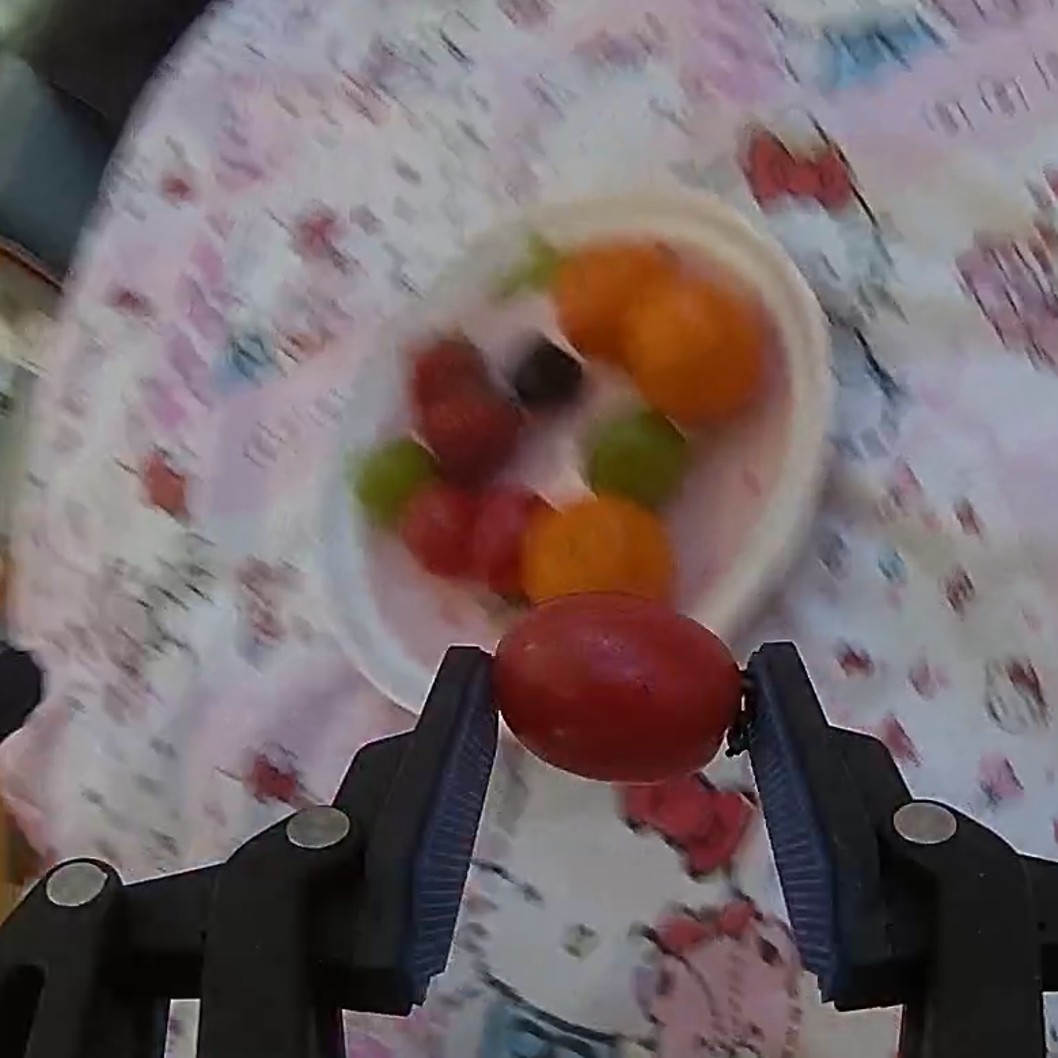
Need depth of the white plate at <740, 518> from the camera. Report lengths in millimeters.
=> 249mm
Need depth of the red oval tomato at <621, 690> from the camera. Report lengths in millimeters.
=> 112mm
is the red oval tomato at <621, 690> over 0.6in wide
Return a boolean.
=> True
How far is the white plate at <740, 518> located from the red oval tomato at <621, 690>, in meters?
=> 0.143m
